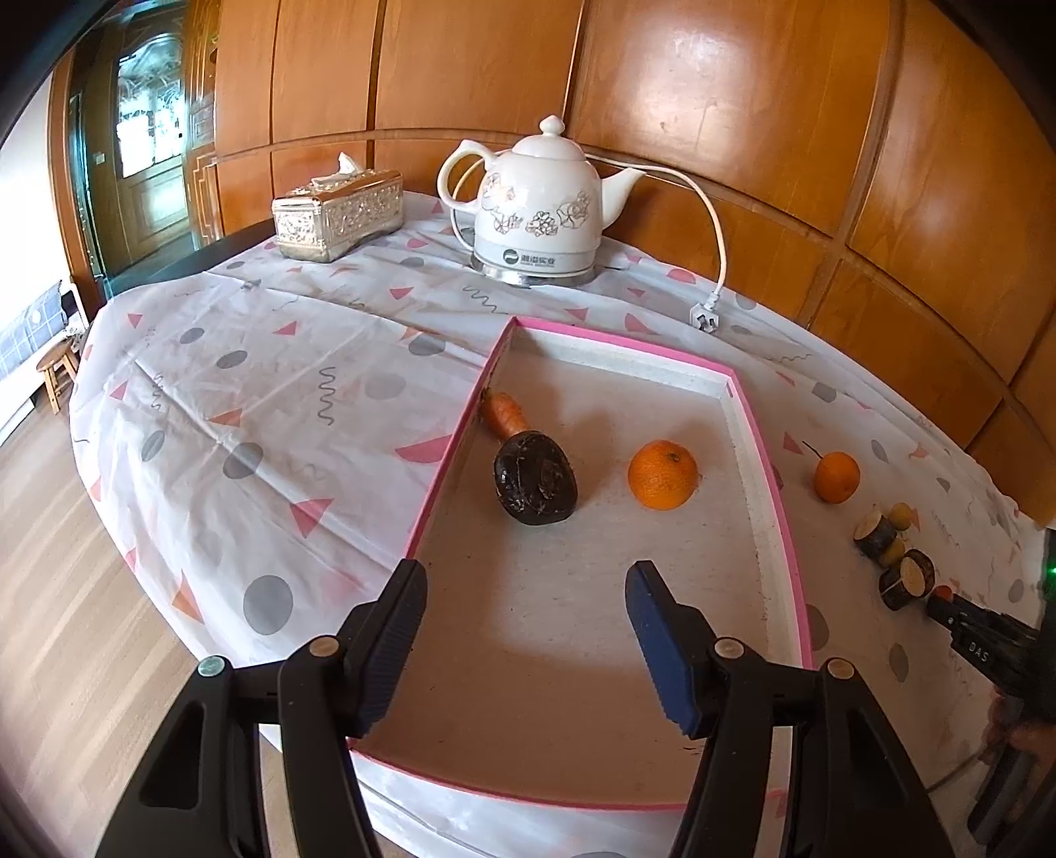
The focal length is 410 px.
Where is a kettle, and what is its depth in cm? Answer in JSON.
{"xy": [544, 206], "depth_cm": 35.5}
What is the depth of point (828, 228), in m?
0.33
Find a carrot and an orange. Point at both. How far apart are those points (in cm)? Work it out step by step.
Carrot: at (500, 409), depth ~ 23.7 cm
Orange: at (661, 472), depth ~ 20.2 cm
Offset across the image ~ 9.2 cm
Depth offset = 23.7 - 20.2 = 3.5 cm
Total distance = sqrt(offset across the image**2 + depth offset**2) = sqrt(9.2**2 + 3.5**2) = 9.8 cm
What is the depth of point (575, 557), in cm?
19.7
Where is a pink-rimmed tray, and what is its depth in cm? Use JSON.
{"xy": [526, 695], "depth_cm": 14.9}
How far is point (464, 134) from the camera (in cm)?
47.5
